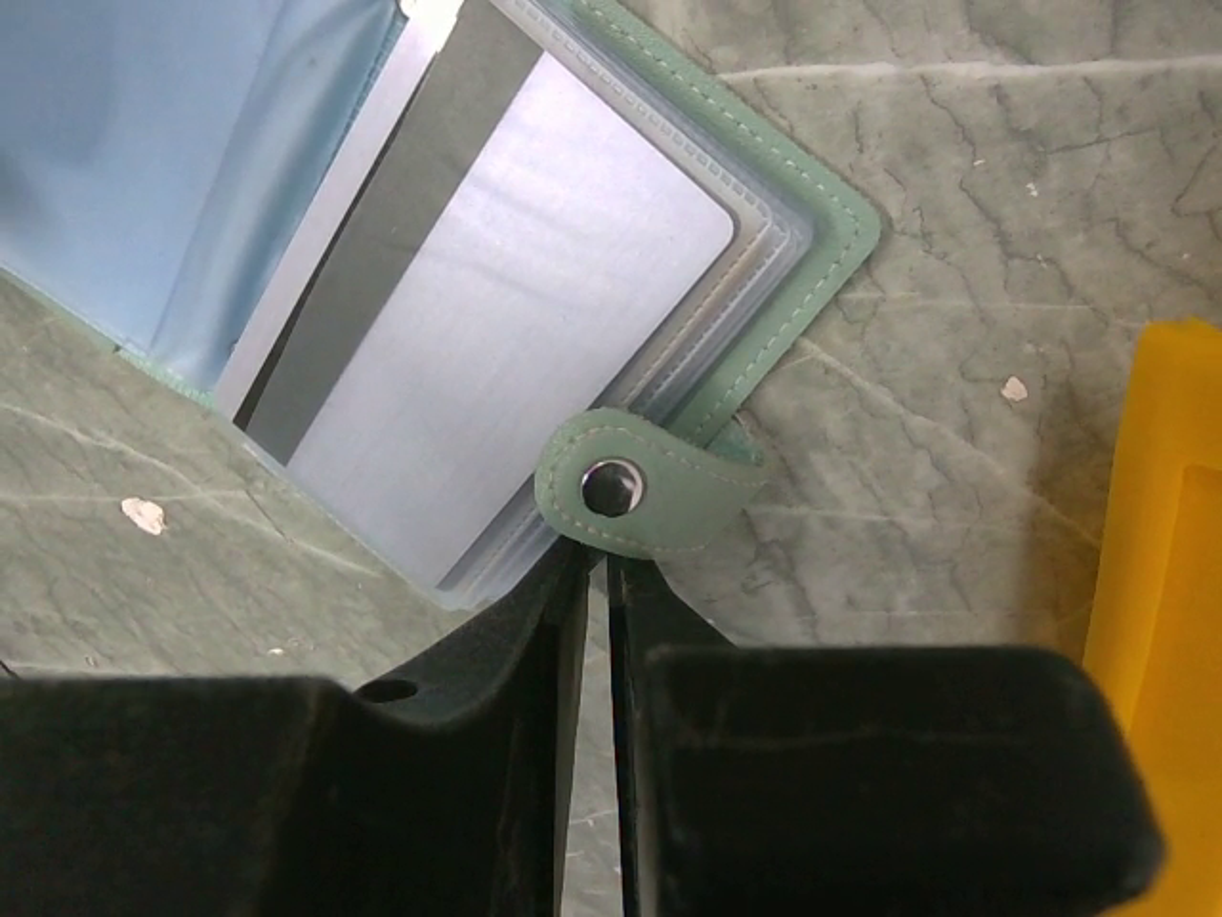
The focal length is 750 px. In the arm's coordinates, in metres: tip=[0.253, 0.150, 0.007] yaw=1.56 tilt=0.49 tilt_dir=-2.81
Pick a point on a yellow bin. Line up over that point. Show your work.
Yellow bin: at (1156, 619)
Spot straight below the gripper: (611, 533)
Error right in the image ≈ 0.084 m
Error up in the image ≈ 0.013 m (measured in the arm's xy plane; from this camera angle, the point appears below the landing spot)
Image right, in the arm's axes = (cos(yaw), sin(yaw)) = (cos(1.56), sin(1.56)) = (0.011, 1.000)
Image up, in the arm's axes = (-sin(yaw), cos(yaw)) = (-1.000, 0.011)
Move = error right · image right + error up · image up = 0.084 · (0.011, 1.000) + 0.013 · (-1.000, 0.011) = (-0.012, 0.084) m
Target = tip + move = (0.253, 0.150) + (-0.012, 0.084) = (0.241, 0.234) m
Length of the move = √((-0.012)² + 0.084²) = 0.085 m
Lined up already (within 0.02 m)? 0.085 ≥ 0.02, so no
